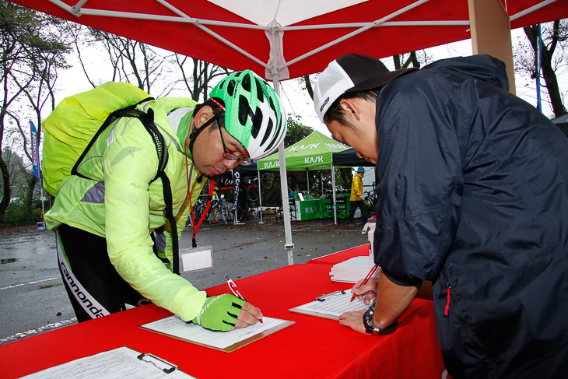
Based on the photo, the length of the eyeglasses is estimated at 12.5 cm.
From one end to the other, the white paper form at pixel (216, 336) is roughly 31.4 cm.
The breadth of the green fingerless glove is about 7.6 cm.
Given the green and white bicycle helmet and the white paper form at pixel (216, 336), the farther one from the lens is the green and white bicycle helmet.
